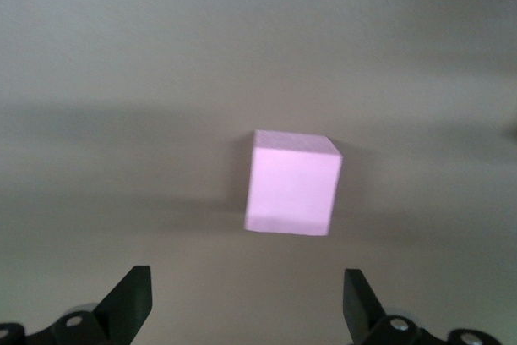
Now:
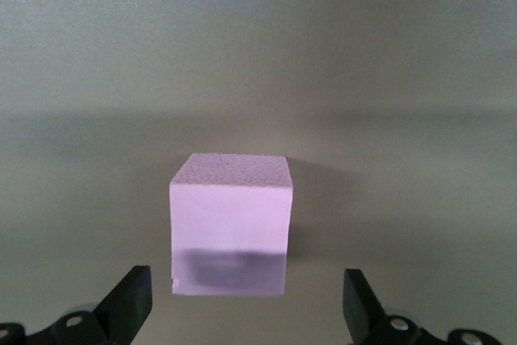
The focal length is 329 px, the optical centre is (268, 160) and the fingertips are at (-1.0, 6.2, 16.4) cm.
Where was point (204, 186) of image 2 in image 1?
[278, 151]
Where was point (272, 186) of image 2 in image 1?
[326, 154]
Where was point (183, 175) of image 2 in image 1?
[260, 142]
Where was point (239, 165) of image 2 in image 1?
[295, 139]
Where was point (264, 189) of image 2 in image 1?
[321, 156]
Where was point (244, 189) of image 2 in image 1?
[306, 155]
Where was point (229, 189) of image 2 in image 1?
[295, 154]
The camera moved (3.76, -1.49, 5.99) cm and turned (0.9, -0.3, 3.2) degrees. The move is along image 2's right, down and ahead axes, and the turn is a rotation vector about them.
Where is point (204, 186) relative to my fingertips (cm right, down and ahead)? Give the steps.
In image 1: (278, 151)
Lens distortion: small
Without the rotation = (278, 151) rotated by (-0.9, 0.3, -3.2) degrees = (279, 156)
Parallax in x = 279 − 204 = 75 px
Pixels from centre = 279 − 268 = 11 px
Depth = (focal length × move right − pixels from centre × move ahead) ÷ parallax = (329 × 3.76 − 11 × 5.99) ÷ 75 = (1237.04 − 65.89) ÷ 75 = 1171.15 ÷ 75 = 15.6 cm
Right of the camera = (x − centre x) × depth ÷ focal length = (204 − 268) × 15.6 ÷ 329 = -3.0 cm
Down from the camera = (y − centre y) × depth ÷ focal length = (186 − 160) × 15.6 ÷ 329 = 1.2 cm
Offset = (right, down, depth) − fingertips = (-3.0, 1.2, 15.6) − (-1.0, 6.2, 16.4) = (-2.0, -5.0, -0.8) cm
If I closed now, would that point be between the fingertips? no
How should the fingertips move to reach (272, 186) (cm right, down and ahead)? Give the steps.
In image 1: (326, 154)
Lens distortion: small
Without the rotation = (326, 154) rotated by (-0.9, 0.3, -3.2) degrees = (327, 156)
Parallax in x = 327 − 272 = 55 px
Pixels from centre = 327 − 268 = 59 px
Depth = (focal length × move right − pixels from centre × move ahead) ÷ parallax = (329 × 3.76 − 59 × 5.99) ÷ 55 = (1237.04 − 353.41) ÷ 55 = 883.63 ÷ 55 = 16.1 cm
Right of the camera = (x − centre x) × depth ÷ focal length = (272 − 268) × 16.1 ÷ 329 = 0.2 cm
Down from the camera = (y − centre y) × depth ÷ focal length = (186 − 160) × 16.1 ÷ 329 = 1.3 cm
Offset = (right, down, depth) − fingertips = (0.2, 1.3, 16.1) − (-1.0, 6.2, 16.4) = (1.2, -4.9, -0.3) cm
If I closed now, would that point be between the fingertips? no
